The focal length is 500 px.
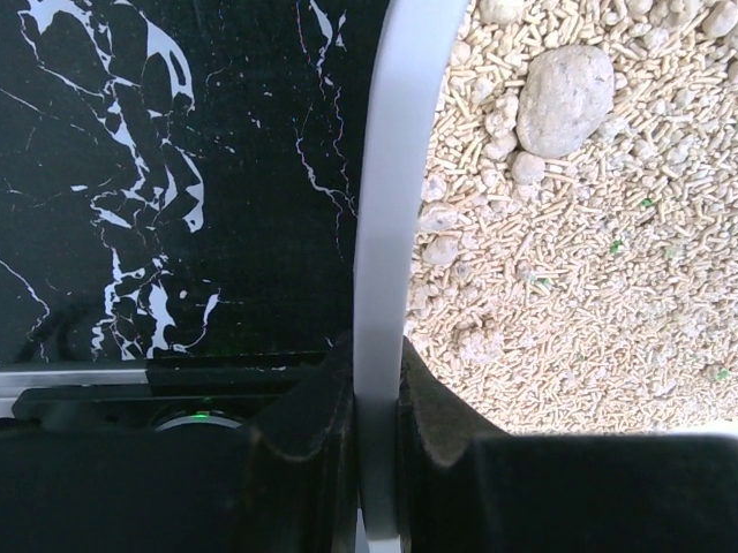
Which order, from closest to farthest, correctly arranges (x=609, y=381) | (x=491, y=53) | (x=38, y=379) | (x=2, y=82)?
1. (x=491, y=53)
2. (x=2, y=82)
3. (x=609, y=381)
4. (x=38, y=379)

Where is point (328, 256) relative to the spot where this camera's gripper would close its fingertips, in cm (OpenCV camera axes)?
(-2.0, -2.8, 6.9)

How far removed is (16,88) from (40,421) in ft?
0.579

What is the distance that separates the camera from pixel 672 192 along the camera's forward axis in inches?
6.31

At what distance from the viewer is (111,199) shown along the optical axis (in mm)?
202

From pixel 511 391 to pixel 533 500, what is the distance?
0.176 metres

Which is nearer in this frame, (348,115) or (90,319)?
(348,115)

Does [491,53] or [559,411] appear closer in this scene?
[491,53]

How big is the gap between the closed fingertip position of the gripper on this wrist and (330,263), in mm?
78

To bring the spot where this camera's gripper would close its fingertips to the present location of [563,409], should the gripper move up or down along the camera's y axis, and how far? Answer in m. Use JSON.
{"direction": "down", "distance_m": 0.037}

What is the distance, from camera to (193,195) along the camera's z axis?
0.661ft

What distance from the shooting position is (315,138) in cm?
19.0

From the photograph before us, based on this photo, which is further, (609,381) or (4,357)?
(4,357)

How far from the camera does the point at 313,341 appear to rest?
24.6 centimetres

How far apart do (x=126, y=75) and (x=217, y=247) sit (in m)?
0.072

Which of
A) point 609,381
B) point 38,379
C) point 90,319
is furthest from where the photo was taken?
point 38,379

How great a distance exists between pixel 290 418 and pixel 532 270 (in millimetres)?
113

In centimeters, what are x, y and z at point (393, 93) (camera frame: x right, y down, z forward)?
(0.4, -2.8, 7.6)

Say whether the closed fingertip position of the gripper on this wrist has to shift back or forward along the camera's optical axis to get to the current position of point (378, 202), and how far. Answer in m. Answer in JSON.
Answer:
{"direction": "back", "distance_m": 0.068}

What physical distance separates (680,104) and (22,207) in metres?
0.241

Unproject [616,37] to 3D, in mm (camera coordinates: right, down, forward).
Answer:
(67, -65, 133)

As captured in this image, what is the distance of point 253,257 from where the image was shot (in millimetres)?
218

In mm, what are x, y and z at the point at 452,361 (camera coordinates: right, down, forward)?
(31, 32, 185)

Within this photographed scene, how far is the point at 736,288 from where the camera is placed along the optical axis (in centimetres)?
18.5

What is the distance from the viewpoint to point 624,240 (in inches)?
6.58

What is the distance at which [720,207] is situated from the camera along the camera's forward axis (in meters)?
0.165

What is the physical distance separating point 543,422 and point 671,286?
7.6cm
